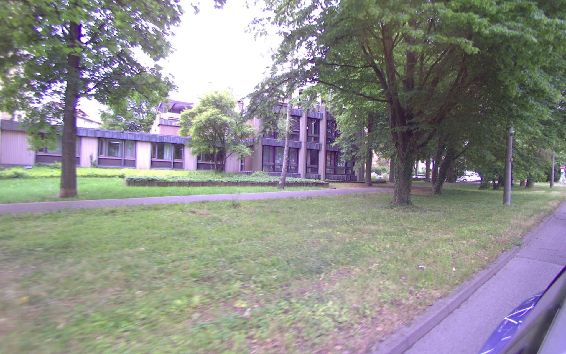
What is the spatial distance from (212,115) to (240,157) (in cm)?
574

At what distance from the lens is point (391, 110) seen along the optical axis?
45.3ft

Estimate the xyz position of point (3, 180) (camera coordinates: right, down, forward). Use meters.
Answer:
(-17.60, 0.45, 18.69)

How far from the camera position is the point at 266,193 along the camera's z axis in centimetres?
1649

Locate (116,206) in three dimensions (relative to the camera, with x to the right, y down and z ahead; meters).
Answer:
(-5.49, 1.07, 9.90)

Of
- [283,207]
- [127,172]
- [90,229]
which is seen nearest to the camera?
[90,229]

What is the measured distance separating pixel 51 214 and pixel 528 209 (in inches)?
646

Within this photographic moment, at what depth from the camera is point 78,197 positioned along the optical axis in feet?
42.6

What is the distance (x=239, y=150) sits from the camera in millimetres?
26424

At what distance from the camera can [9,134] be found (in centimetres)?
2330

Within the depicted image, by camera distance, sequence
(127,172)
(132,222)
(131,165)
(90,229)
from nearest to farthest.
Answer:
(90,229)
(132,222)
(127,172)
(131,165)

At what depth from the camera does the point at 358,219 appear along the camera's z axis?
344 inches

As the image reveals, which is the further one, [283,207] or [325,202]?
[325,202]

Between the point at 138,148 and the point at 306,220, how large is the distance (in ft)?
77.6

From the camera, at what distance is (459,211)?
11.1m

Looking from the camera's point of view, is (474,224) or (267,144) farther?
(267,144)

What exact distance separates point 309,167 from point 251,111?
20.8 meters

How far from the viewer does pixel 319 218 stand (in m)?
9.16

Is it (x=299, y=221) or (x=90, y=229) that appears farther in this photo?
(x=299, y=221)

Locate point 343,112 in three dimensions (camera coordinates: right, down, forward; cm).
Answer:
(385, -348, 1744)

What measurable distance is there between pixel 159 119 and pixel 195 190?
23.8 m

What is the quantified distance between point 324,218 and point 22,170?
2221cm

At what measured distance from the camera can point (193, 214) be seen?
357 inches
